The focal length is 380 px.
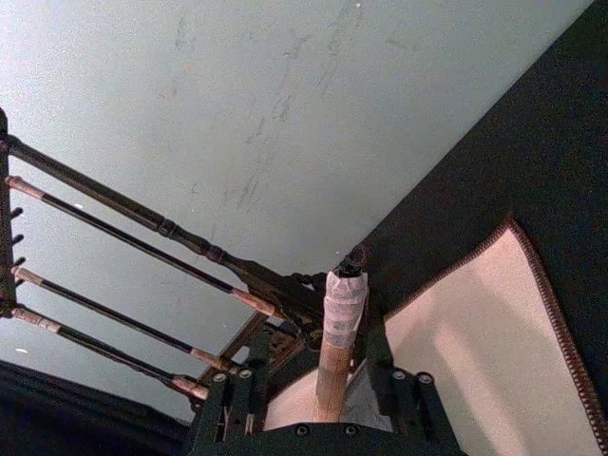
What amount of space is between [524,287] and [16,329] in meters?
1.011

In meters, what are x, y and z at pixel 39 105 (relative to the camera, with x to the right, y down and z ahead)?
(-0.308, -0.144, 0.435)

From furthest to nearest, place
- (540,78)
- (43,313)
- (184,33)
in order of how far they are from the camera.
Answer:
(43,313), (184,33), (540,78)

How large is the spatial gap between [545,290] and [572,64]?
0.181m

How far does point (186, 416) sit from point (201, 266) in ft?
2.162

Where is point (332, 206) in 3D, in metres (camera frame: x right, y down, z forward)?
(0.037, -0.027, 0.462)

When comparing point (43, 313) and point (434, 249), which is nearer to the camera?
point (434, 249)

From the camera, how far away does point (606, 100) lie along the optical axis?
0.227m

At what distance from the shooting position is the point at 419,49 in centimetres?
33.0

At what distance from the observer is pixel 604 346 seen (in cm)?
16.3

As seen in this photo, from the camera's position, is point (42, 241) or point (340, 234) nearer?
point (340, 234)

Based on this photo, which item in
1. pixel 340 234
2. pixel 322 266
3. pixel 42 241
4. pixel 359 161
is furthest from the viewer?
pixel 42 241

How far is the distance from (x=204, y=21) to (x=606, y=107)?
322mm

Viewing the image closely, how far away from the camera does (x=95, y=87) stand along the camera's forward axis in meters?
0.408

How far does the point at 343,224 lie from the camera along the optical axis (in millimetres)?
477

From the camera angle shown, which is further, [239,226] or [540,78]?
[239,226]

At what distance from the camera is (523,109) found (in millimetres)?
297

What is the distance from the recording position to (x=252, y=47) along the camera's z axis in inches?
13.91

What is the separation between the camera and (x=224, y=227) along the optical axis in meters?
0.517

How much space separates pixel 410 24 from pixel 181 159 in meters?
0.288

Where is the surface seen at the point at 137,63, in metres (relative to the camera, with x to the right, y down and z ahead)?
(-0.169, -0.170, 0.381)

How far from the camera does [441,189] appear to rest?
36.0 centimetres

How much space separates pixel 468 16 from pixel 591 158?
0.542ft
